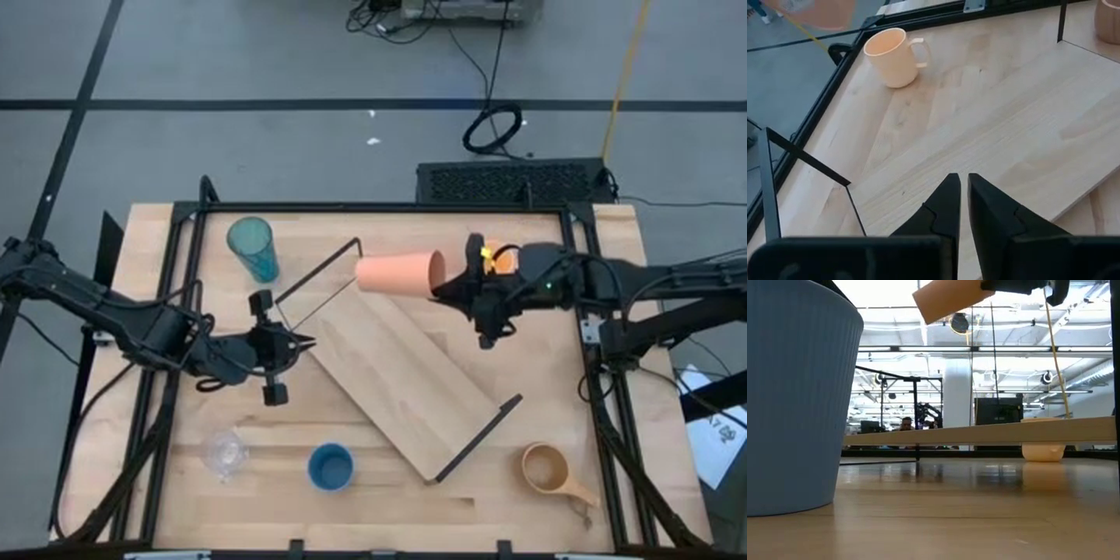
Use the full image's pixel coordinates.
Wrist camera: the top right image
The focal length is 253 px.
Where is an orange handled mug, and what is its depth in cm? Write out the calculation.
Location: (894, 56)
Endpoints: (883, 30), (915, 77)
Size in the image = sqrt((915 - 883)^2 + (77 - 30)^2) = 57 px
Physical size ≈ 10.6 cm
Distance from the camera = focal length * physical size / size in the image = 253 * 10.6 / 57 = 47.0 cm
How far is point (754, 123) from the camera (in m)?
2.176
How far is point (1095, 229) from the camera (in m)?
0.271
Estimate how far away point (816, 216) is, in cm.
38.4
